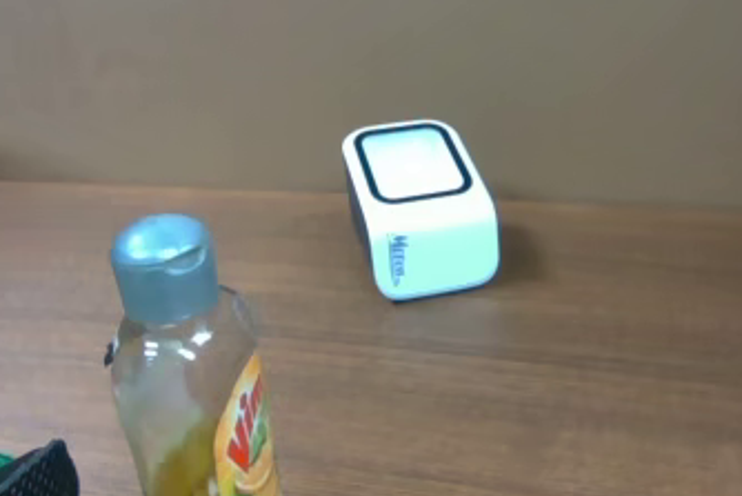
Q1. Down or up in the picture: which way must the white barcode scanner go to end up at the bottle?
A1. down

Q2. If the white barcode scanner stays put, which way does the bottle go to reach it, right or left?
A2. right

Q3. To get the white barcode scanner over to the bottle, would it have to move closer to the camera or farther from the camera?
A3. closer

